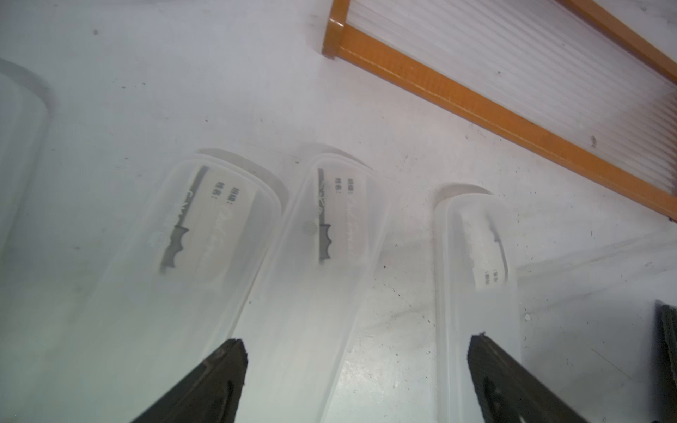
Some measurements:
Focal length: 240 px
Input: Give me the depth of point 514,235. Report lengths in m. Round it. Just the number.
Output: 0.23
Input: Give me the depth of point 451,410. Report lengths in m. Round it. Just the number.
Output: 0.20
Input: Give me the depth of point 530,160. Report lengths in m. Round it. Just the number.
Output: 0.24
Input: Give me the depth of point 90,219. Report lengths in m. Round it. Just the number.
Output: 0.14
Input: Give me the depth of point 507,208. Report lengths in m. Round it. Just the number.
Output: 0.23
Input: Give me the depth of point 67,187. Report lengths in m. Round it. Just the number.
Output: 0.14
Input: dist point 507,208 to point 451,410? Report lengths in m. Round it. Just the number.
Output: 0.18
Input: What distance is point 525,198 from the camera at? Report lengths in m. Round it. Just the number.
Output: 0.24
